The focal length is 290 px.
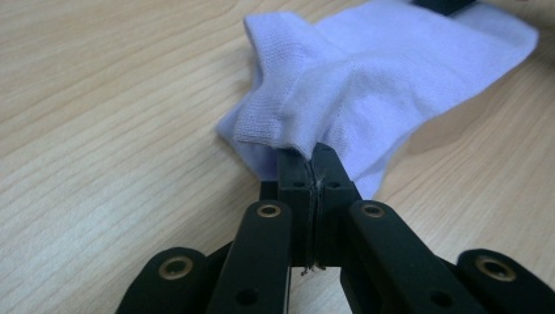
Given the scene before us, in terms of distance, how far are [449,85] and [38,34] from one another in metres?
0.198

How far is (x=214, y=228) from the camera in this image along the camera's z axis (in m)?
0.113

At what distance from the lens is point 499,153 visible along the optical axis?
6.00 inches

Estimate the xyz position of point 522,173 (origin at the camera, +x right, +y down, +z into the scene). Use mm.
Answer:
(130, 8, 149)

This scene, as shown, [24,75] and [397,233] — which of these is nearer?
[397,233]

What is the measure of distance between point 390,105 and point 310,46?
0.044 metres

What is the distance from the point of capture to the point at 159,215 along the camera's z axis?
0.112 meters

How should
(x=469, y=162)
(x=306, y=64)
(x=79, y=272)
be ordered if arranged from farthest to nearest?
(x=469, y=162) > (x=306, y=64) > (x=79, y=272)

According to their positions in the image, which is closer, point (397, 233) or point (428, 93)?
point (397, 233)

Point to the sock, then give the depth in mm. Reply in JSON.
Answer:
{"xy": [365, 72], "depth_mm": 123}

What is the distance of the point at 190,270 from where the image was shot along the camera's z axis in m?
0.059

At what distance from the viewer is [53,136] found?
0.387 ft

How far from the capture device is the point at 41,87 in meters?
0.127

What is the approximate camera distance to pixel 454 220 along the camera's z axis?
0.131m

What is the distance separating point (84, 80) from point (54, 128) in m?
0.027

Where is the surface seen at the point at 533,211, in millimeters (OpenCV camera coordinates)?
(127, 27, 140)

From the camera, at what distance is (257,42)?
12.0cm

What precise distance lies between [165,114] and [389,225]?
107mm
